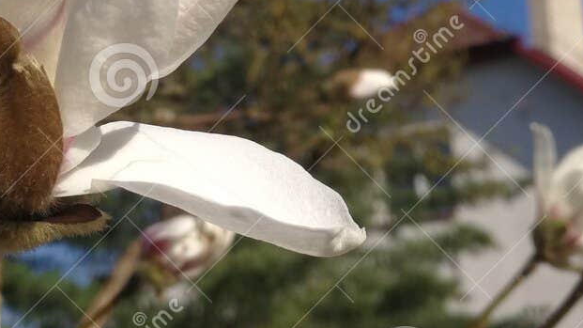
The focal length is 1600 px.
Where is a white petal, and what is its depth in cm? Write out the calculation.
Pixel: (219, 183)
Edges: (96, 152), (365, 234)
Span in the image = sqrt((365 - 96)^2 + (234 - 152)^2) = 281 px
True span: about 4.8 cm
Distance from the camera = focal length * true span / span in the image = 1600 * 4.8 / 281 = 27.3 cm
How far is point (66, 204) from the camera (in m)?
0.282
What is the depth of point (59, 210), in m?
0.282
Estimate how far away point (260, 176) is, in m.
0.272
